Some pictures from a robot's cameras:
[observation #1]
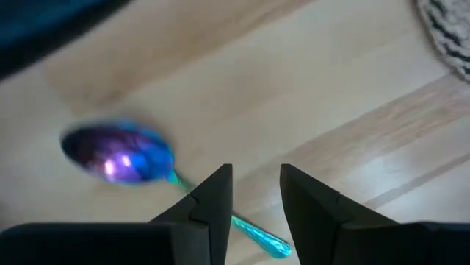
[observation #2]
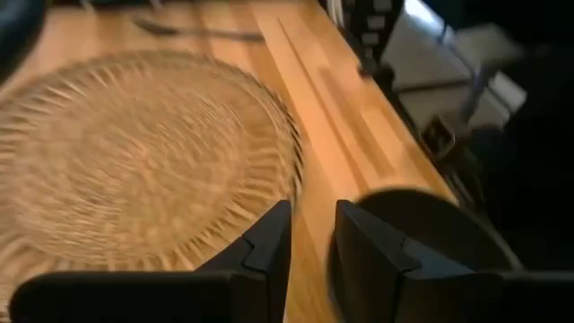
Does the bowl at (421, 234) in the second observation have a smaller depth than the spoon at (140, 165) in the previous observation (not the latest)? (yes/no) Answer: No
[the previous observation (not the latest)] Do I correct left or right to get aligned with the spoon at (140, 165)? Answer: Left
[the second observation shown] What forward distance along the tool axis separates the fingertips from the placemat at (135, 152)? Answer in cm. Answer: Roughly 21.9 centimeters
